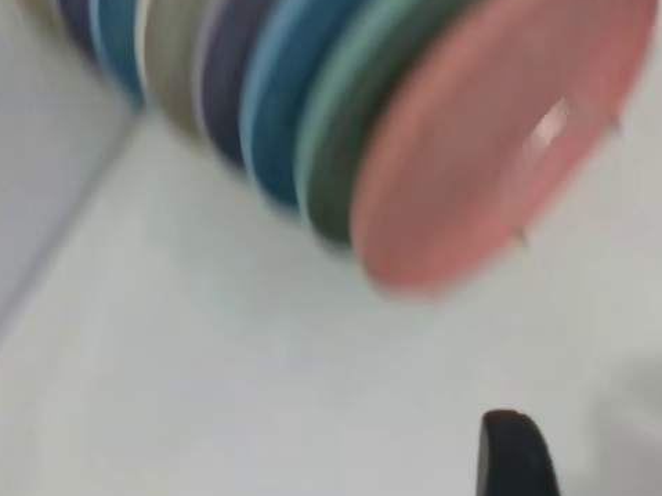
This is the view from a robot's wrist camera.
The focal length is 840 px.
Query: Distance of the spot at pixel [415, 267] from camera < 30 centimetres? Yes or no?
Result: no
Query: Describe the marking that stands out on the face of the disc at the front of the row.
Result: There is a bright, whitish patch of glare on its face.
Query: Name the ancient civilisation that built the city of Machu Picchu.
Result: The Inca civilisation built Machu Picchu.
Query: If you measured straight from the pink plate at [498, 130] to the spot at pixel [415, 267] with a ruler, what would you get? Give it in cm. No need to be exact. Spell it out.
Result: nine centimetres
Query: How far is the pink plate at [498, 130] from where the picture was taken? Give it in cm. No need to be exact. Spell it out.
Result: forty-five centimetres
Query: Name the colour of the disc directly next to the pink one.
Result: Green
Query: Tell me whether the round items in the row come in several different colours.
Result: Yes, the round items come in several different colours.
